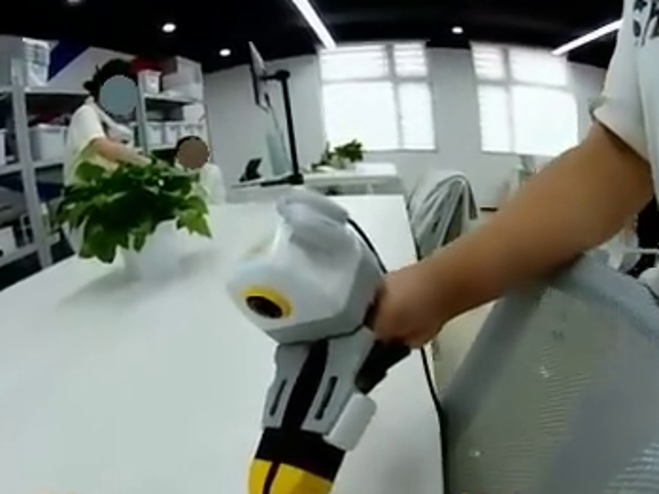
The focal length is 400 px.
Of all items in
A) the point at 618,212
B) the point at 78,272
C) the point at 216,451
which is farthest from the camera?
the point at 78,272

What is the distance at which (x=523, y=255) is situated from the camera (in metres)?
0.290

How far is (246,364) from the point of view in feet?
1.542

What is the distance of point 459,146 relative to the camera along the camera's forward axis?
5.718 meters

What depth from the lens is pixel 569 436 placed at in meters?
0.203

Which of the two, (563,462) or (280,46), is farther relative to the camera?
(280,46)

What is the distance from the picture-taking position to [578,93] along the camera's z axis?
204.47 inches

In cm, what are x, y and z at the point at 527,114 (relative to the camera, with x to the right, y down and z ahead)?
(306.4, -216.3, 542.2)

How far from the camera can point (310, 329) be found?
0.235 meters

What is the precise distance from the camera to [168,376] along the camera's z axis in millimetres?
450

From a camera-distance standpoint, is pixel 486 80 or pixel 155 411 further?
pixel 486 80

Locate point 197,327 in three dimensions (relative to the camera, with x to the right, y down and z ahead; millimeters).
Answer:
(-206, 122, 590)

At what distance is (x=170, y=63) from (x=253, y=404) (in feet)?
15.871

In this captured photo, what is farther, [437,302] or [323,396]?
[437,302]

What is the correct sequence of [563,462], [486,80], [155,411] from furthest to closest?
[486,80] > [155,411] > [563,462]

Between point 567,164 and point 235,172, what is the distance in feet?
19.772

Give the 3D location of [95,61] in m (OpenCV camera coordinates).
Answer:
(-2.273, -2.035, 3.269)

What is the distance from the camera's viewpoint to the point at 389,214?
4.584 ft

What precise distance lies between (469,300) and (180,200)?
732mm

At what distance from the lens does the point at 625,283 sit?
225 millimetres

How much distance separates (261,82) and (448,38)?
4.561 metres

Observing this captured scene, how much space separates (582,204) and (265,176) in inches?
80.38

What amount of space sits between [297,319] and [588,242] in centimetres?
24.3
